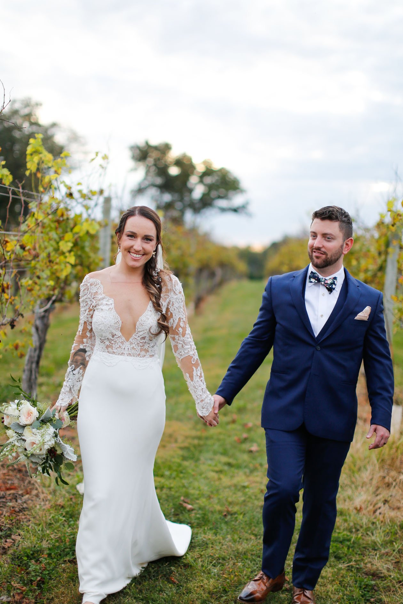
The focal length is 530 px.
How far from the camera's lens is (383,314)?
3098mm

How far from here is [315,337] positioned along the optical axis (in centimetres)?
311

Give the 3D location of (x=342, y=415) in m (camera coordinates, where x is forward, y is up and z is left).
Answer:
(3.08, -0.65, -0.81)

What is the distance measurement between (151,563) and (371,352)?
207cm

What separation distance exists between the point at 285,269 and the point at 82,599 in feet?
51.6

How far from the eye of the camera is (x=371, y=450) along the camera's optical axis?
5261mm

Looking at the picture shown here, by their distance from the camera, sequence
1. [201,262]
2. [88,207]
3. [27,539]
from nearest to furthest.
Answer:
[27,539] → [88,207] → [201,262]

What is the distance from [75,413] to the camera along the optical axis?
3427 millimetres

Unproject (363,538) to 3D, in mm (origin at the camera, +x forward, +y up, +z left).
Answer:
(4101, -1823, -1245)

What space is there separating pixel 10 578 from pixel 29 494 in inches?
45.2

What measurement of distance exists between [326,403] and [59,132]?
20.8m

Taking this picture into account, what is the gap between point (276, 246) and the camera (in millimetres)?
61330

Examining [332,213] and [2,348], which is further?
[2,348]

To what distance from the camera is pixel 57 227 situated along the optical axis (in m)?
5.51

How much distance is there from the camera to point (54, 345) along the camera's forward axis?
11.0 meters

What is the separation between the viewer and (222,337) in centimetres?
1475

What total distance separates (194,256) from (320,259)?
1517 centimetres

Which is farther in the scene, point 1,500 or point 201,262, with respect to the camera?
point 201,262

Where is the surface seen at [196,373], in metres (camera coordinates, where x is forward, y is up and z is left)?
(3.60, -0.49, 0.03)

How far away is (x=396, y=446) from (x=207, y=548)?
220cm

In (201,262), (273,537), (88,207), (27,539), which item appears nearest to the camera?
(273,537)

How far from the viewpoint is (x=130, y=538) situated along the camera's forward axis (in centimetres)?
320

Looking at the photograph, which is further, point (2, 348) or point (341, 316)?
point (2, 348)
